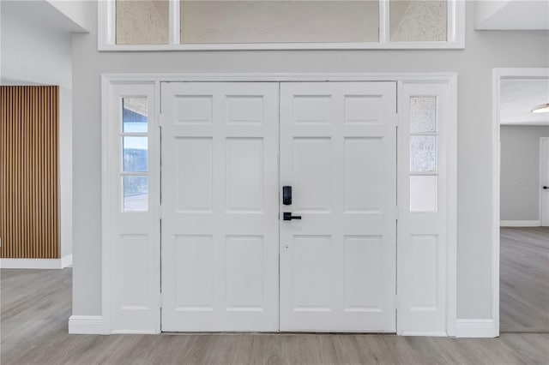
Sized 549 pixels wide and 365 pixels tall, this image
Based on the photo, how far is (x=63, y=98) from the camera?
4.33 metres

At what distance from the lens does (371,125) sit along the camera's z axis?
256cm

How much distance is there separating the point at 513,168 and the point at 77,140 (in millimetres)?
9373

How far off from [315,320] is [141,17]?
2.87 meters

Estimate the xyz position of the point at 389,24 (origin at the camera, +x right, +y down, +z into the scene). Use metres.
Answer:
(0.93, -1.28, 2.59)

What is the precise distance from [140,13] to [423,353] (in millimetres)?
3461

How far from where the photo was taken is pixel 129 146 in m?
2.64

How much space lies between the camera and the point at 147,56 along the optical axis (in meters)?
2.59

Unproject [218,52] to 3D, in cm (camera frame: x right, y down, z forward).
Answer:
(-45, -104, 257)

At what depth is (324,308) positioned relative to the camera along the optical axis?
102 inches

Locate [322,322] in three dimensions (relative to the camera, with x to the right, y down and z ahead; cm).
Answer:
(39, 113, 259)

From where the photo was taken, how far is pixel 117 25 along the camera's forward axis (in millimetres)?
2641

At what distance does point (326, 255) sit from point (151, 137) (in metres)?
1.71

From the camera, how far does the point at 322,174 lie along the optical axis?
2.59 m

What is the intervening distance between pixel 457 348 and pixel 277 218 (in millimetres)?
1656

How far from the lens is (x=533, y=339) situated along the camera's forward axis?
252 cm

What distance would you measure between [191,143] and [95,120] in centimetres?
79

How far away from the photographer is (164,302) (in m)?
2.61
